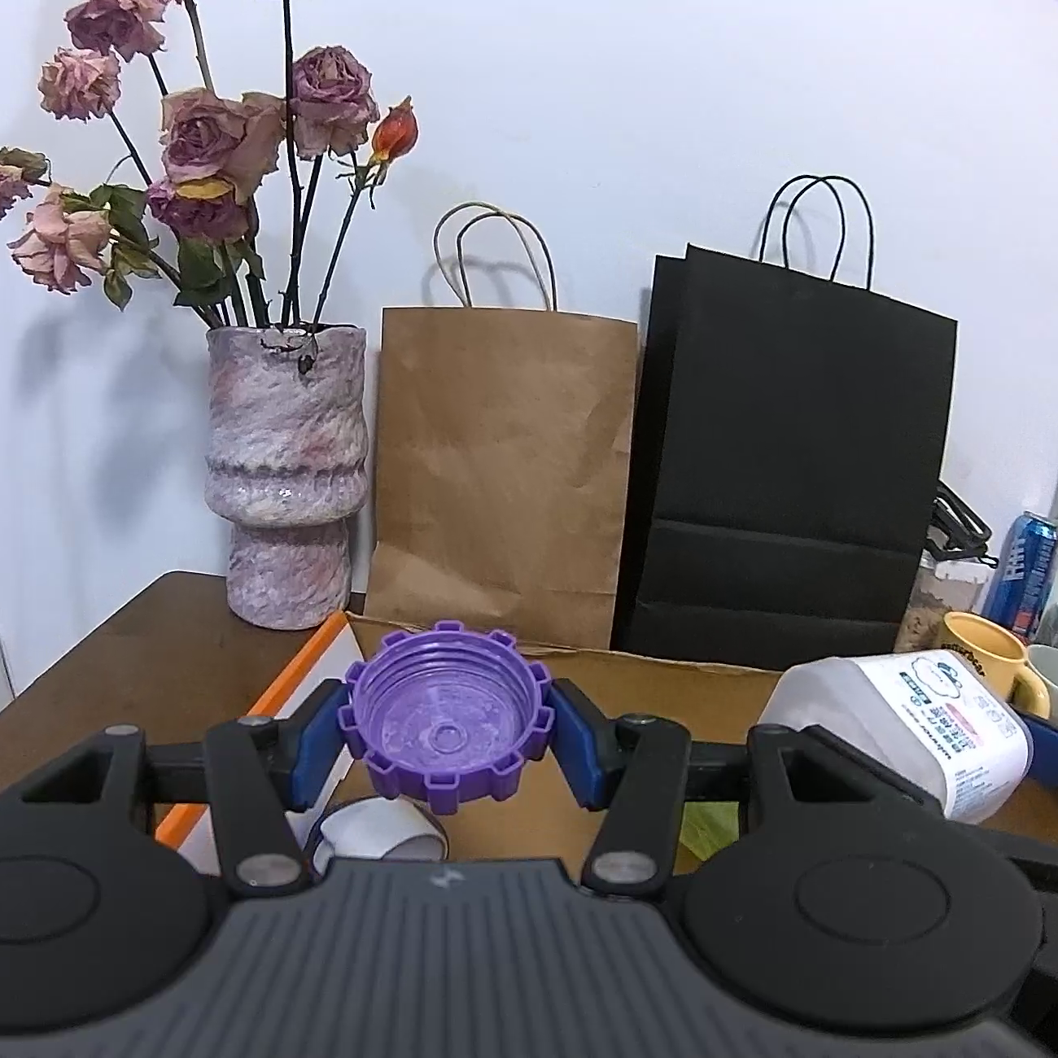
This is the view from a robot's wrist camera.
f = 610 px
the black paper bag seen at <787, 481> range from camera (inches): 15.7
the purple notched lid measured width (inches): 1.9
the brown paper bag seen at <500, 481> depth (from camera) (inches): 18.4
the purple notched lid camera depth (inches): 5.8
